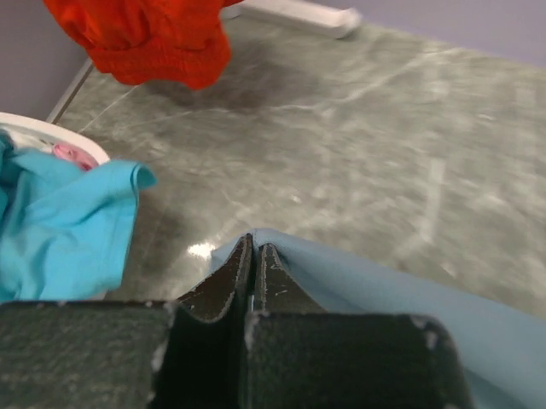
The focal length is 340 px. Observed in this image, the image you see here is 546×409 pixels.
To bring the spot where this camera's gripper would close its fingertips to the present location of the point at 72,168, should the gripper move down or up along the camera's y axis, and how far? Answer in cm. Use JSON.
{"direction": "up", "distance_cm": 5.2}

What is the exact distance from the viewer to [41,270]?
26.0cm

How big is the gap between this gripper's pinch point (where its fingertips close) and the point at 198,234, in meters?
0.233

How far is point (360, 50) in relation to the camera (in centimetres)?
43.6

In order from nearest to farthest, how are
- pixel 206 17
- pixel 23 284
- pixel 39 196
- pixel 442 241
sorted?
pixel 206 17 < pixel 23 284 < pixel 39 196 < pixel 442 241

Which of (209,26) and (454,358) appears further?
(209,26)

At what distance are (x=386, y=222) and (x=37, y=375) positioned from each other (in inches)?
14.31

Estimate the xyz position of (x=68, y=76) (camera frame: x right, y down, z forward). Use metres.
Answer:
(-0.285, -0.183, 0.464)

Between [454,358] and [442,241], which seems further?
[442,241]

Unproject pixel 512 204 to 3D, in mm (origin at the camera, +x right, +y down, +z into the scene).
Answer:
(264, -3, 362)

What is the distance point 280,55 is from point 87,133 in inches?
10.52

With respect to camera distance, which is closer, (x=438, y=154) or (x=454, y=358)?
(x=454, y=358)

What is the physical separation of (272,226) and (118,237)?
158mm

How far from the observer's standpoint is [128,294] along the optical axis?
352mm

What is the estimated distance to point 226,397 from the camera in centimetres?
6.9

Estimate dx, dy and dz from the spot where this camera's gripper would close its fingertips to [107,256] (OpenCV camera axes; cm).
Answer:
(-12.7, 2.3, 12.0)

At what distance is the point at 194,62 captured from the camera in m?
0.270

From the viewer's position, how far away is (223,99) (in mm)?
423

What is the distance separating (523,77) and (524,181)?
141 millimetres

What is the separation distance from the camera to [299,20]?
43.7cm

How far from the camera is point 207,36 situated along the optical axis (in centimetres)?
24.3

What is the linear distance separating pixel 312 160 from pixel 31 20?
37.3cm

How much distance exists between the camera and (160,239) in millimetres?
370

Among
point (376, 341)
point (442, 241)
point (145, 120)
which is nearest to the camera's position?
point (376, 341)

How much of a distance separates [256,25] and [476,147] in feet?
1.067

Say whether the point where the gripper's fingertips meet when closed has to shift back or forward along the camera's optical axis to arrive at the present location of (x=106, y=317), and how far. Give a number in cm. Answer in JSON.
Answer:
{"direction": "back", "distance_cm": 11.6}

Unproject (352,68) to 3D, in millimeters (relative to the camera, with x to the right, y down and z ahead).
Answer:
(104, -178, 428)
